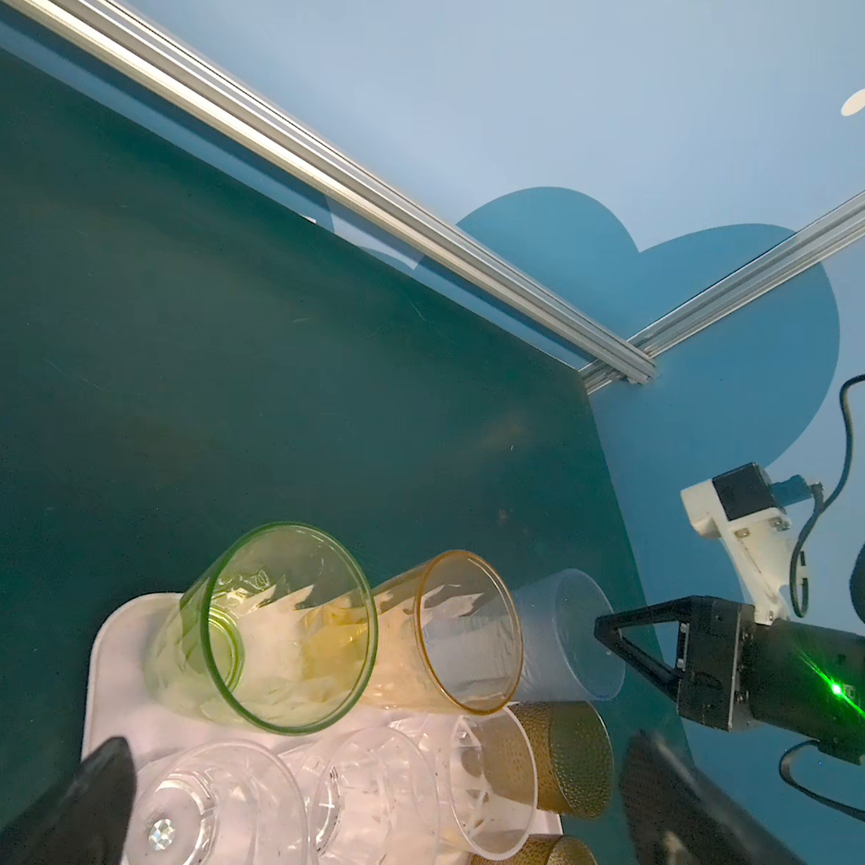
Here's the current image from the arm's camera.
Q: Along the line the hand is pointing, how far ahead of the fingertips does the tall pale blue tumbler lie?
A: Around 0.186 metres
Q: Side of the tall pale blue tumbler with respect to the end effector: left or right?
A: Right
